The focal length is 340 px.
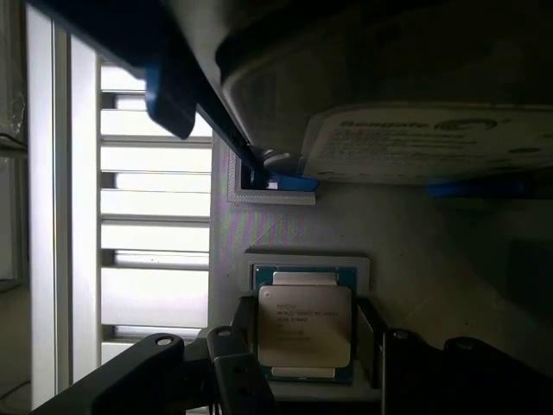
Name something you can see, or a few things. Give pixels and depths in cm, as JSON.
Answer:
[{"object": "cpu", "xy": [304, 324], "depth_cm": 15.0}]

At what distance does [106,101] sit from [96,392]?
14.8 cm

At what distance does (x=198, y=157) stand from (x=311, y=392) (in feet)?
0.412

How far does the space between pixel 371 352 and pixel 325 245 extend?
0.057 m

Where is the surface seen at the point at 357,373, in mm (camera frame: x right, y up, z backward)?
(37, -74, -155)

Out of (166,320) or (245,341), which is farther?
(166,320)

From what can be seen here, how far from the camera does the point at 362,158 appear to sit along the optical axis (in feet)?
0.290

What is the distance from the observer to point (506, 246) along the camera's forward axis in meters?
0.159

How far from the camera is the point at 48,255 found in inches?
6.92

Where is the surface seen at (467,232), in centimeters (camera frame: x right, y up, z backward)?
(9.1, -1.0, -16.0)

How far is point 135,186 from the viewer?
6.92 inches

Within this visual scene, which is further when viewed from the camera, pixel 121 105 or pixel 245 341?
pixel 121 105

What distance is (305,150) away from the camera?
78 mm

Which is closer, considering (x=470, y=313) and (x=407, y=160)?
(x=407, y=160)

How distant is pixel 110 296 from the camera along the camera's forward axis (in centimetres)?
17.8

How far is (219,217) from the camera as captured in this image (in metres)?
0.164

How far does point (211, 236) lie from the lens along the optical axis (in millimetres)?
165

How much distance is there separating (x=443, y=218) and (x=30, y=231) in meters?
0.208
